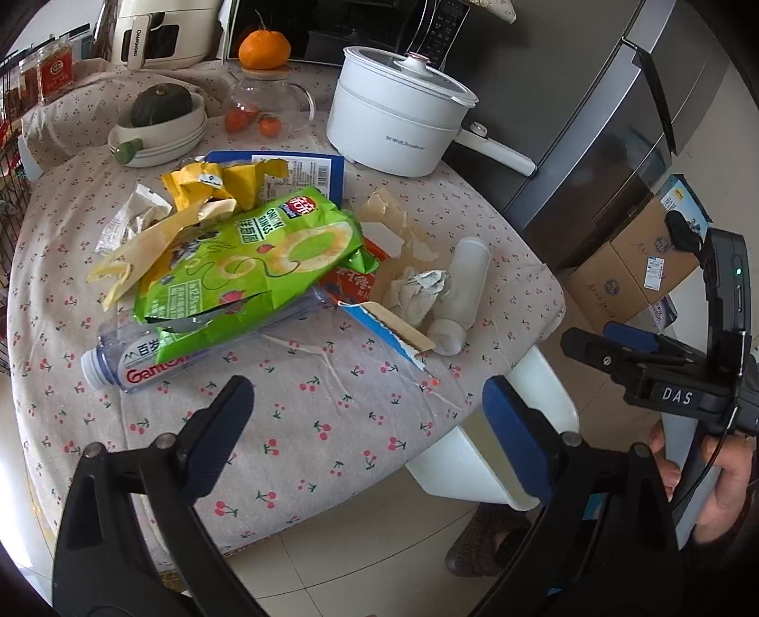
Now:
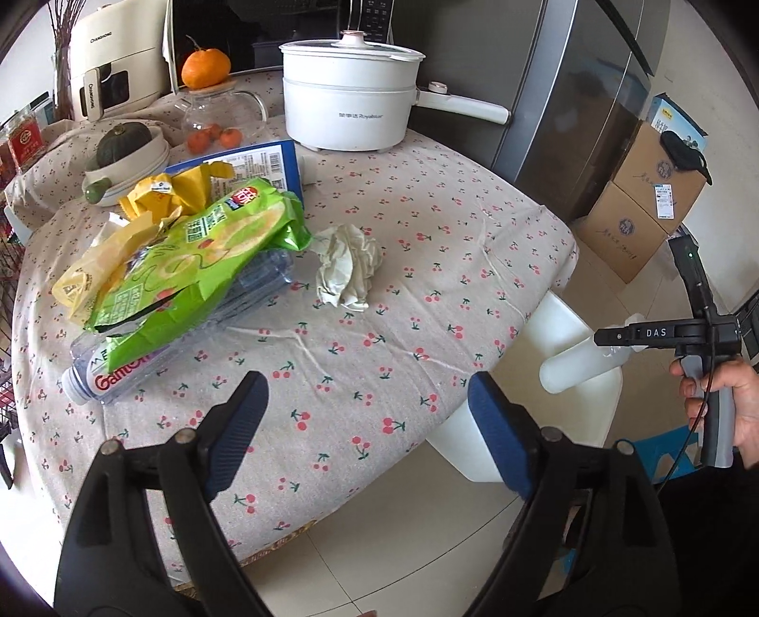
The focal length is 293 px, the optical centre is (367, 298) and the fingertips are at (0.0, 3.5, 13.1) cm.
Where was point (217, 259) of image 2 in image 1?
[287, 270]
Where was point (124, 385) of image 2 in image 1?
[155, 379]
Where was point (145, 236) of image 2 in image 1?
[193, 226]
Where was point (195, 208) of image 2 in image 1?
[244, 205]
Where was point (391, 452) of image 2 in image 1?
[391, 465]
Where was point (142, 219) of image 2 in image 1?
[192, 210]
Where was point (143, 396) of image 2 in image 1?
[167, 388]
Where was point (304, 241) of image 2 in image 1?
[369, 266]
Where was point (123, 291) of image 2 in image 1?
[177, 283]
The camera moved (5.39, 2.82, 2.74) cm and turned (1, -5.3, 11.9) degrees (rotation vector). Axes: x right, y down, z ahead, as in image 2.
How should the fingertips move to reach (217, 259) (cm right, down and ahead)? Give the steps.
In image 1: (287, 270)
Lens distortion: too large to triangulate
Estimated depth ≈ 16.0 cm
Right of the camera ≈ -9.1 cm
Down from the camera ≈ -2.4 cm
Offset = (right, down, depth) - fingertips = (-9.1, -2.4, 16.0) - (0.0, 3.5, 13.1) = (-9.1, -5.9, 2.9) cm
Between the fingers? no
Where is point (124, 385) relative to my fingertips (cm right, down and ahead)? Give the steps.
In image 1: (155, 379)
Lens distortion: too large to triangulate
Estimated depth ≈ 17.2 cm
Right of the camera ≈ -20.3 cm
Down from the camera ≈ 7.2 cm
Offset = (right, down, depth) - fingertips = (-20.3, 7.2, 17.2) - (0.0, 3.5, 13.1) = (-20.3, 3.7, 4.1) cm
Between the fingers? no
